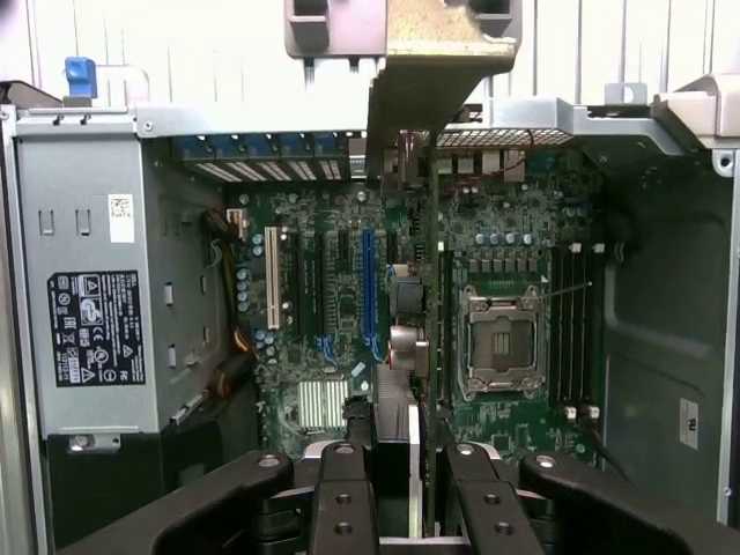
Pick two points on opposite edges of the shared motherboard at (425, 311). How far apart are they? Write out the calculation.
True size ≈ 31.5 cm
Endpoints: (240, 319), (599, 305)
Size in pixels = sqrt((599 - 240)^2 + (319 - 305)^2) = 359 px
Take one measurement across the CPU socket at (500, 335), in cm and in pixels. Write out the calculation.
True size ≈ 8.2 cm
Endpoints: (500, 298), (502, 390)
Size in pixels = sqrt((502 - 500)^2 + (390 - 298)^2) = 92 px
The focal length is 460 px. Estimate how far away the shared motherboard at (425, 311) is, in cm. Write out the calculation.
Depth = focal length * true size / size in pixels = 460 * 31.5 / 359 = 40.4 cm
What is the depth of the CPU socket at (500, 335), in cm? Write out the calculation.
Depth = focal length * true size / size in pixels = 460 * 8.2 / 92 = 41.0 cm
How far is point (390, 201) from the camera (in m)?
0.391
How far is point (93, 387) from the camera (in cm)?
25.2
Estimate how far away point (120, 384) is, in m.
0.252
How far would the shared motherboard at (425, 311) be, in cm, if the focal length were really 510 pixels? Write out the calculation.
Depth = focal length * true size / size in pixels = 510 * 31.5 / 359 = 44.7 cm
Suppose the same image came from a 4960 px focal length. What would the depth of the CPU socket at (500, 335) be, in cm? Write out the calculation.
Depth = focal length * true size / size in pixels = 4960 * 8.2 / 92 = 442.1 cm
